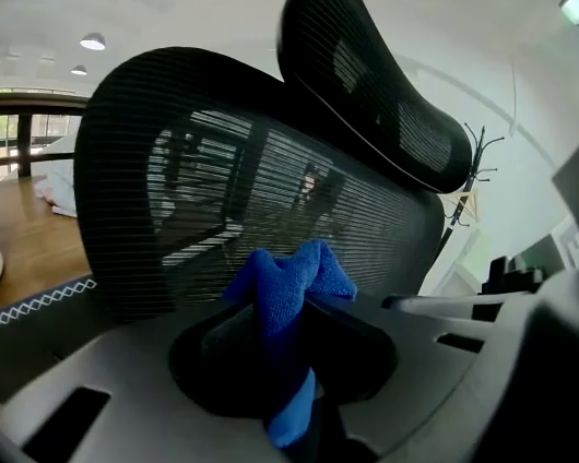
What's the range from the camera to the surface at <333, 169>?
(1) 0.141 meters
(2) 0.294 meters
1
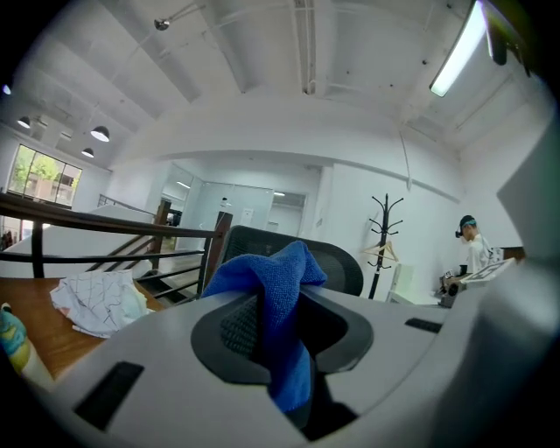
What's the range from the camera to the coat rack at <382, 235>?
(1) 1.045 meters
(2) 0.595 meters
1
